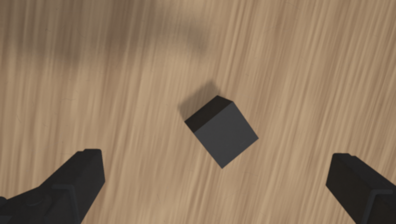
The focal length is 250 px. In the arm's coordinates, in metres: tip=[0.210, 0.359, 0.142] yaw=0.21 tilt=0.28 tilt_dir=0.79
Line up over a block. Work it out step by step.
Block: pixel (222, 129)
Spot straight below the gripper: (172, 110)
Error right in the image ≈ 0.038 m
Error up in the image ≈ -0.010 m
Image right, in the arm's axes = (cos(yaw), sin(yaw)) = (cos(0.21), sin(0.21)) = (0.978, 0.208)
Image up, in the arm's axes = (-sin(yaw), cos(yaw)) = (-0.208, 0.978)
Move = error right × image right + error up × image up = 0.038 × (0.978, 0.208) + (-0.010) × (-0.208, 0.978) = (0.039, -0.002) m
Target = tip + move = (0.210, 0.359) + (0.039, -0.002) = (0.249, 0.357) m
Length of the move = √(0.039² + (-0.002)²) = 0.039 m
Lined up to begin with (within 0.02 m)? 0.039 ≥ 0.02, so no
